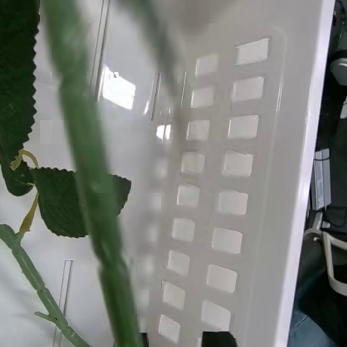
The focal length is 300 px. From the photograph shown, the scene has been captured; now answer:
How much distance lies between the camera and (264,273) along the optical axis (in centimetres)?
17.2

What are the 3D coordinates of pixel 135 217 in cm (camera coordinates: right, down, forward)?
(-2.8, 3.3, 22.2)

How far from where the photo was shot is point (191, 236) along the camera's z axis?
0.703 feet

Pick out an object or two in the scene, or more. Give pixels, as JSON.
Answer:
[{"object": "green stem", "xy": [105, 268]}]

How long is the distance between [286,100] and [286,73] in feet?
0.056

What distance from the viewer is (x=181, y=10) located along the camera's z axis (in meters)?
0.238

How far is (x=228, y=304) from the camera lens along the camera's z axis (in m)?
0.186

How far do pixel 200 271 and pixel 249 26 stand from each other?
0.562 feet

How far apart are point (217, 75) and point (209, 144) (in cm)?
5.1

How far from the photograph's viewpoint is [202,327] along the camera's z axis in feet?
0.646

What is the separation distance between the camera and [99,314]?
0.672ft

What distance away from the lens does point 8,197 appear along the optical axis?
6.62 inches

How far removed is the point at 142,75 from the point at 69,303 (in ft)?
0.555

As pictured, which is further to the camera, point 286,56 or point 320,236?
point 320,236

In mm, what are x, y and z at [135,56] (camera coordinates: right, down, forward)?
(-28, -85, 221)

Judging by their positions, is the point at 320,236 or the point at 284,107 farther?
the point at 320,236

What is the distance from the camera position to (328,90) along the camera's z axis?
1733 mm

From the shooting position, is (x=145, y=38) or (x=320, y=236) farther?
(x=320, y=236)
